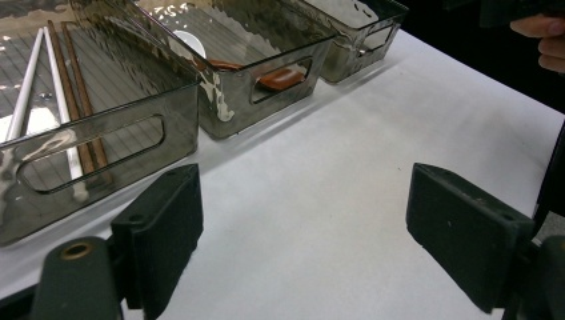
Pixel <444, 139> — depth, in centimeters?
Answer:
35.5
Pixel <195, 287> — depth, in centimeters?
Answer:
18.6
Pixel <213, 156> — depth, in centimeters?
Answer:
25.9
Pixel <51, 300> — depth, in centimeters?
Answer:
5.0
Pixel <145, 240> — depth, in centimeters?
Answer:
6.6
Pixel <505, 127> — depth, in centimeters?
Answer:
40.6
